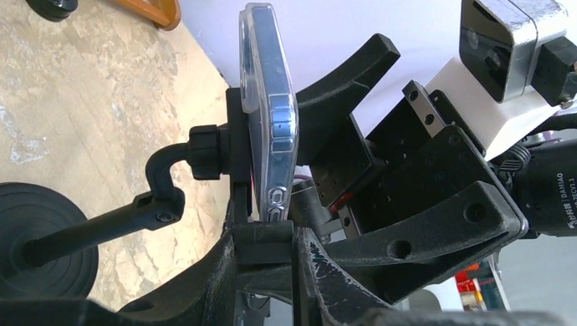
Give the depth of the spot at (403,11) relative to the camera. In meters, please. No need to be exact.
0.60 metres
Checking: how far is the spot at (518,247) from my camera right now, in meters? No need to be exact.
2.72 metres
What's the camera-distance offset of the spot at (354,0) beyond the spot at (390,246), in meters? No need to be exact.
0.44 metres
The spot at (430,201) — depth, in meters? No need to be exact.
0.17 metres
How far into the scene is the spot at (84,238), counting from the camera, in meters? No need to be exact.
0.24 metres
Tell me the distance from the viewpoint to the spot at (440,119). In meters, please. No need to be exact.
0.18 metres
